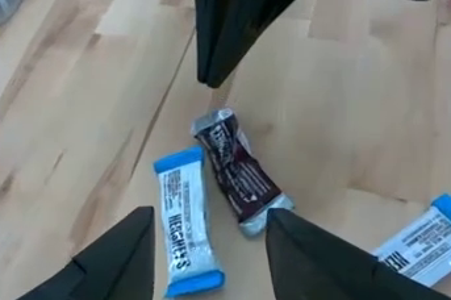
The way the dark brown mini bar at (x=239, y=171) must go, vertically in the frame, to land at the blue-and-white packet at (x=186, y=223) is down.
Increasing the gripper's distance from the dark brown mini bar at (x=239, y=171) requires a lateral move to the left.
